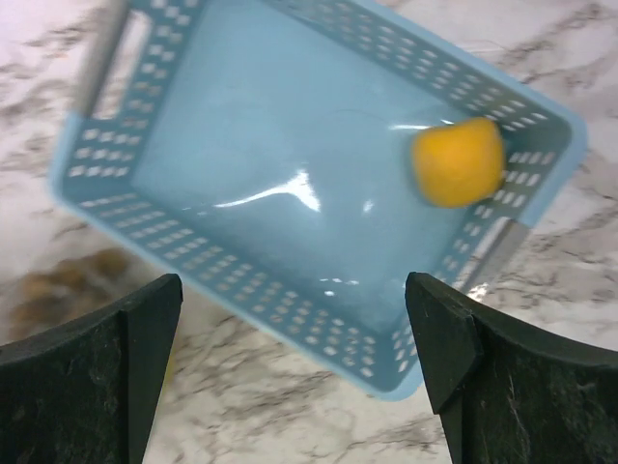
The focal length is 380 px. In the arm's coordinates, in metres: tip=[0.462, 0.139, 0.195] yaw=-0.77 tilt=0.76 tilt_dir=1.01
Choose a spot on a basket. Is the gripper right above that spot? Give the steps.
Basket: at (247, 168)
Going straight down, the gripper lands at: (338, 226)
Gap right in the image ≈ -0.078 m
Gap up in the image ≈ 0.049 m
Image right, in the arm's axes = (cos(yaw), sin(yaw)) = (cos(-0.77), sin(-0.77)) = (0.718, -0.696)
Image up, in the arm's axes = (-sin(yaw), cos(yaw)) = (0.696, 0.718)
Move = gap right × image right + gap up × image up = -0.078 × (0.718, -0.696) + 0.049 × (0.696, 0.718) = (-0.022, 0.089) m
New position = tip + move = (0.462, 0.139) + (-0.022, 0.089) = (0.440, 0.228) m
Distance to move = √((-0.022)² + 0.089²) = 0.092 m
Lined up (within 0.02 m)? 0.092 ≥ 0.02, so no
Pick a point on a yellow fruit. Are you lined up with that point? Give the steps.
Yellow fruit: at (458, 159)
Going straight down, the gripper lands at: (338, 226)
Gap right in the image ≈ 0.083 m
Gap up in the image ≈ 0.052 m
Image right, in the arm's axes = (cos(yaw), sin(yaw)) = (cos(-0.77), sin(-0.77)) = (0.718, -0.696)
Image up, in the arm's axes = (-sin(yaw), cos(yaw)) = (0.696, 0.718)
Move = gap right × image right + gap up × image up = 0.083 × (0.718, -0.696) + 0.052 × (0.696, 0.718) = (0.096, -0.020) m
New position = tip + move = (0.462, 0.139) + (0.096, -0.020) = (0.558, 0.119) m
Distance to move = √(0.096² + (-0.020)²) = 0.098 m
Lined up (within 0.02 m)? 0.098 ≥ 0.02, so no
